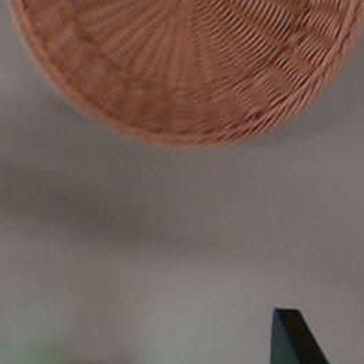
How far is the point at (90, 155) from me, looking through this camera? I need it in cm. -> The point at (90, 155) sits about 56.4 cm away.
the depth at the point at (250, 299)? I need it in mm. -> The camera is 634 mm from the point at (250, 299).
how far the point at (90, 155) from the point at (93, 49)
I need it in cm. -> I'd say 12.2 cm.
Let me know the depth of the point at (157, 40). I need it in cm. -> Depth: 48.6 cm.
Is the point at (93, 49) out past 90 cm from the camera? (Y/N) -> N.
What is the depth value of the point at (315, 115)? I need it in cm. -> Estimated at 51.7 cm.
